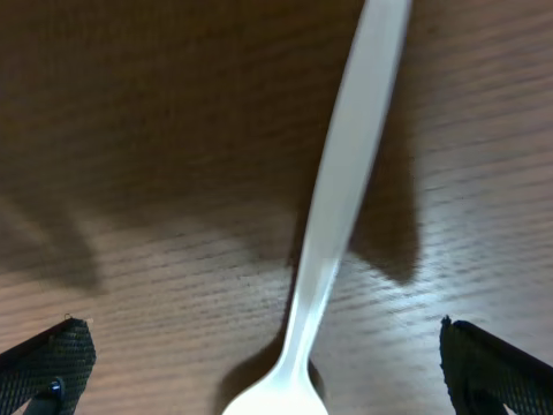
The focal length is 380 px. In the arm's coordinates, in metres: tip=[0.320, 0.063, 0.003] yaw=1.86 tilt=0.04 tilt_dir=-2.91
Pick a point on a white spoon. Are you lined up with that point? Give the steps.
White spoon: pixel (280, 395)
Where the gripper would land: (258, 300)
Offset right in the picture ~ 0.007 m
Offset up in the picture ~ -0.033 m
Picture right, in the arm's axes = (cos(yaw), sin(yaw)) = (cos(1.86), sin(1.86)) = (-0.285, 0.958)
Picture up, in the arm's axes = (-sin(yaw), cos(yaw)) = (-0.958, -0.285)
Move = offset right * picture right + offset up * picture up = 0.007 * (-0.285, 0.958) + (-0.033) * (-0.958, -0.285) = (0.030, 0.016) m
New position = tip + move = (0.320, 0.063) + (0.030, 0.016) = (0.350, 0.079) m
Distance to move = sqrt(0.030**2 + 0.016**2) = 0.034 m
Lined up (within 0.02 m)? 0.034 >= 0.02, so no
